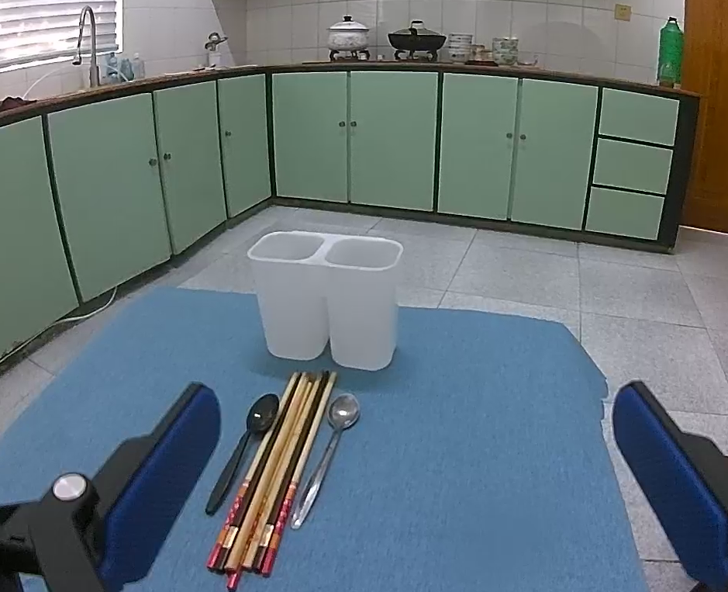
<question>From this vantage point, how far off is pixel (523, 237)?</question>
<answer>Around 7.0ft.</answer>
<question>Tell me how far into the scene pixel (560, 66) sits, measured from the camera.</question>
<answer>Roughly 7.1ft from the viewpoint.</answer>
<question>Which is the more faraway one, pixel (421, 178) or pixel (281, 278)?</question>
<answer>It would be pixel (421, 178).</answer>
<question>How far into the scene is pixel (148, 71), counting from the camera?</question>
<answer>It's roughly 7.0ft from the lens.</answer>
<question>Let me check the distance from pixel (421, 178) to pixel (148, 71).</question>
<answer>Somewhere around 5.1ft.</answer>
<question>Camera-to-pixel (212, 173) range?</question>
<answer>It's 6.8ft away.</answer>
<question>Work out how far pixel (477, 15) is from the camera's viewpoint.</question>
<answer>Pixel (477, 15) sits about 7.3ft away.</answer>
